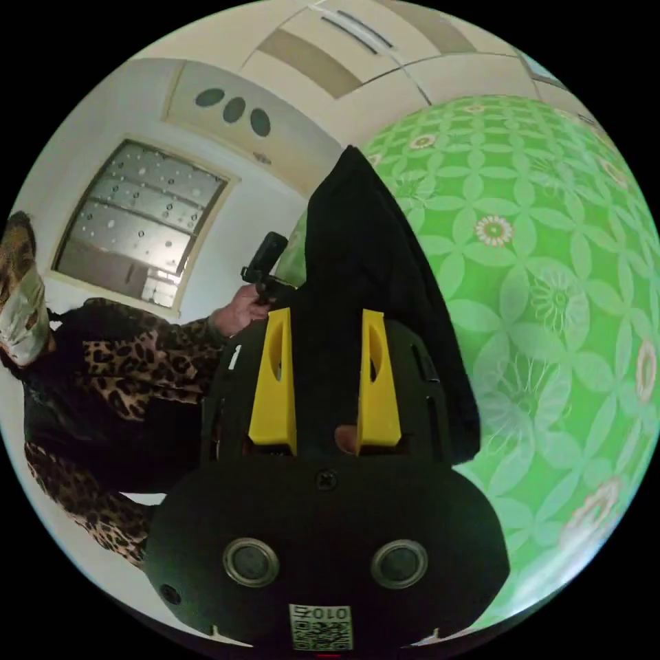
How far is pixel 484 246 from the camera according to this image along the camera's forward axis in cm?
17.2

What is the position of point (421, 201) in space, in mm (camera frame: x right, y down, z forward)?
(146, -221, 247)

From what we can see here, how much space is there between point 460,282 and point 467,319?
46 mm

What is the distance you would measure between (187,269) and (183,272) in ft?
0.15

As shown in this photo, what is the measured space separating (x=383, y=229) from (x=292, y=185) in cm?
226.4

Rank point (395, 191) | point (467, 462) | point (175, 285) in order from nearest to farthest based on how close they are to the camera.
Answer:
point (467, 462)
point (395, 191)
point (175, 285)

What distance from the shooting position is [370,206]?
0.995 feet

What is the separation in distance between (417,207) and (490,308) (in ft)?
0.66

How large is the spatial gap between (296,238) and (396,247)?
347mm

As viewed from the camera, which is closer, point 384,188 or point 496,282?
point 496,282

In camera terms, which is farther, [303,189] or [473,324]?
[303,189]

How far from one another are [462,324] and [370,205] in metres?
0.27

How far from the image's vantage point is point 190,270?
1.46m

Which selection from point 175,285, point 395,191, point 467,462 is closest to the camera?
point 467,462

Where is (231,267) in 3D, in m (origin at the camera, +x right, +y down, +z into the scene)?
(-1.005, -0.691, 1.701)

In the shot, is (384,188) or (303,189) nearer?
(384,188)

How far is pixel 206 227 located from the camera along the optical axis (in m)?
1.45

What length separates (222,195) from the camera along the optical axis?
56.71 inches

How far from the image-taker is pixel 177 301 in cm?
143.7

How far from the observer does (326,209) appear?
38.9 centimetres

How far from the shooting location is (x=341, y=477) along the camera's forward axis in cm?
4.7

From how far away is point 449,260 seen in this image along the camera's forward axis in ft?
0.67

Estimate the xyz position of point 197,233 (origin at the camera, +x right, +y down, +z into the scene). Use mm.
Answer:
(-1298, -1000, 1435)
